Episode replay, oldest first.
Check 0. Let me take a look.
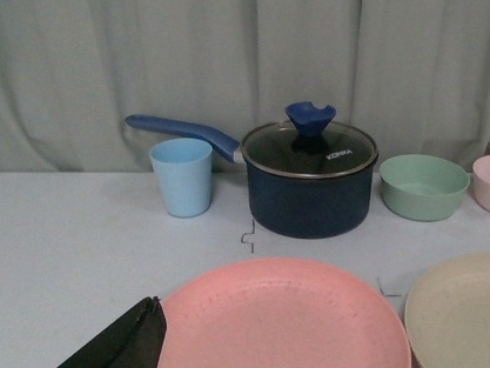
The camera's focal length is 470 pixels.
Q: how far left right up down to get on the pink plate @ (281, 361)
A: left 0.028m / down 0.262m
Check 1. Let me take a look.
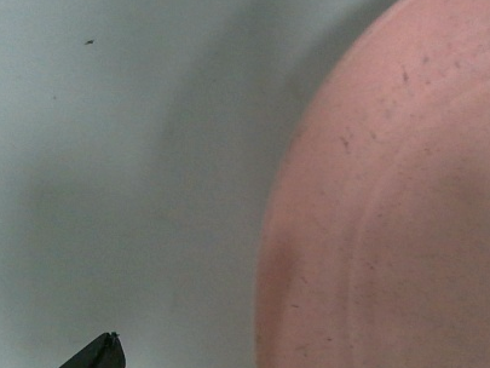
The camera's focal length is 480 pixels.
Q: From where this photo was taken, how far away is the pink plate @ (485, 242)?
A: 0.155m
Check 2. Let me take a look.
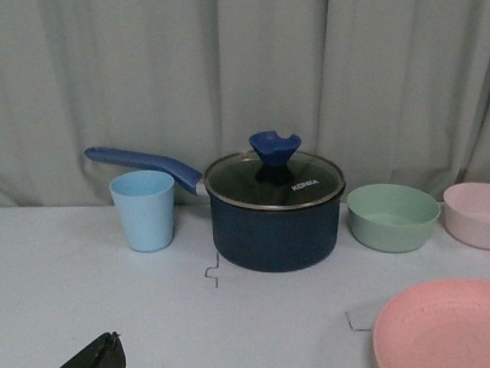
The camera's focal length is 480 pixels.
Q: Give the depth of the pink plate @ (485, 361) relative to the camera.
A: 0.434m
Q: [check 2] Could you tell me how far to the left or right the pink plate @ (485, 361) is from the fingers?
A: right 0.190m
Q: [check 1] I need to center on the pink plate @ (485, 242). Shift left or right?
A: right
